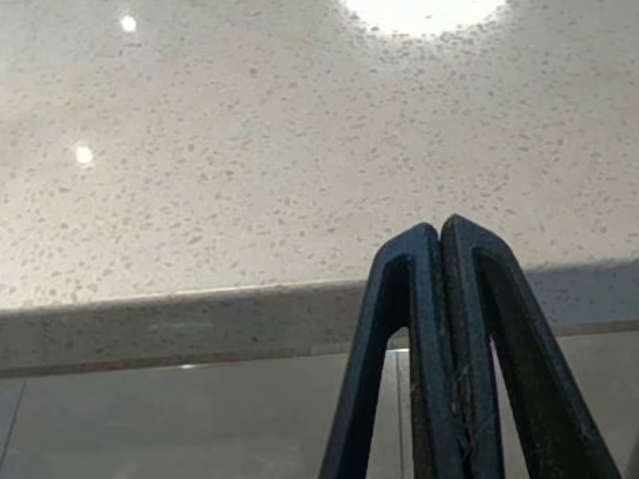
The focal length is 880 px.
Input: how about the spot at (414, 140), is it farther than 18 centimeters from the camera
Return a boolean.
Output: True
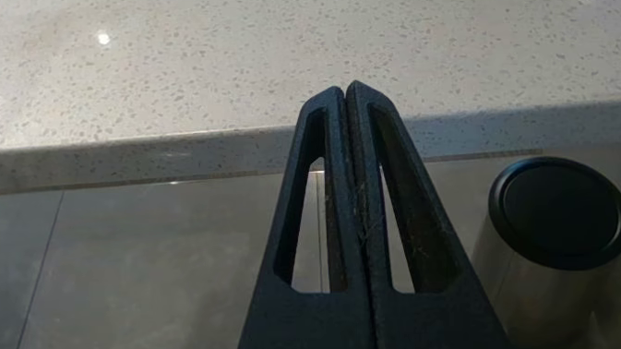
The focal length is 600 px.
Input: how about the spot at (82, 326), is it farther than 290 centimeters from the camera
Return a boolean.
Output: False
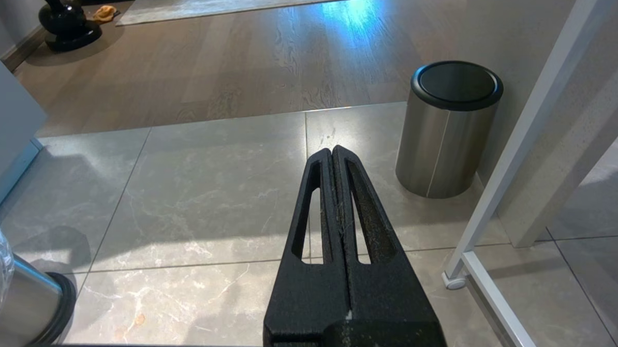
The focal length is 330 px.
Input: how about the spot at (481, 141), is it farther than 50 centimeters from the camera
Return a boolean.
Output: True
